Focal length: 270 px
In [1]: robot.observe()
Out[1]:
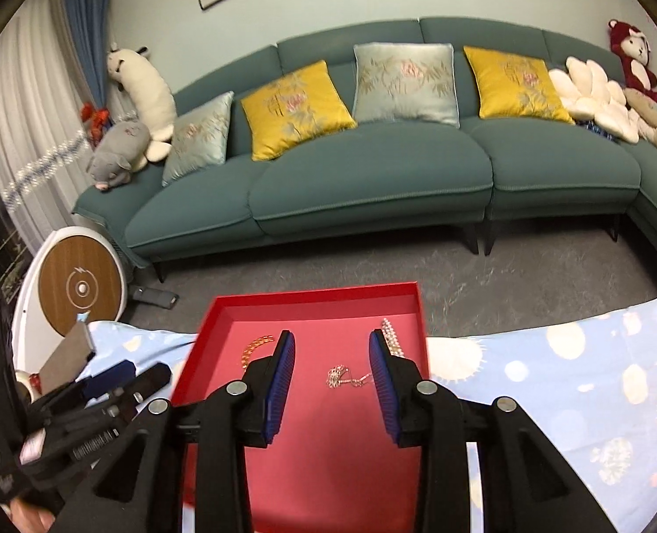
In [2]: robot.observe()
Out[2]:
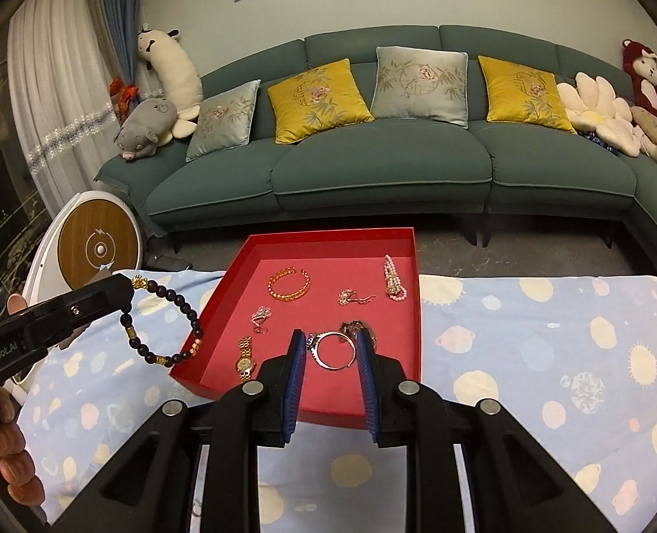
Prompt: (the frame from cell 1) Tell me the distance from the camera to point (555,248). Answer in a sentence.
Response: Relative to the camera, point (555,248) sits at a depth of 72.9 centimetres.

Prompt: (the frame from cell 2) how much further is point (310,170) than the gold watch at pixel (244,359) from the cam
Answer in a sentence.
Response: From the camera, point (310,170) is more distant than the gold watch at pixel (244,359) by 52.5 centimetres.

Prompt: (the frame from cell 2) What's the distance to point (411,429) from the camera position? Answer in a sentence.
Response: The camera is separated from point (411,429) by 6.3 centimetres.

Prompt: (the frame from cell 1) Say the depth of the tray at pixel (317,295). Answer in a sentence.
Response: The tray at pixel (317,295) has a depth from the camera of 28.3 centimetres.

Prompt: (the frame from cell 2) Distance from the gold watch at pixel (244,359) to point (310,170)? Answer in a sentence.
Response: Measured in 3D, the distance from point (310,170) to the gold watch at pixel (244,359) is 66.1 centimetres.

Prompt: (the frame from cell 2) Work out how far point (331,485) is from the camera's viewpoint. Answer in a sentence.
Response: In camera coordinates, point (331,485) has a depth of 16.8 centimetres.

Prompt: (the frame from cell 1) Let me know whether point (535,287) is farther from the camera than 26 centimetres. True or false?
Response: True

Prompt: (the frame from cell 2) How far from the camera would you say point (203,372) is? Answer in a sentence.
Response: The range from the camera to point (203,372) is 27.5 centimetres.

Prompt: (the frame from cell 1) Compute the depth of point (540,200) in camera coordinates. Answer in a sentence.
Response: The picture puts point (540,200) at a depth of 56.2 centimetres.

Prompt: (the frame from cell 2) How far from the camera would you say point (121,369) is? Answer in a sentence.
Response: Judging by eye, point (121,369) is 29.2 centimetres from the camera.

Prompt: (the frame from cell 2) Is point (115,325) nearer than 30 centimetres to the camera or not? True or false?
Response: False

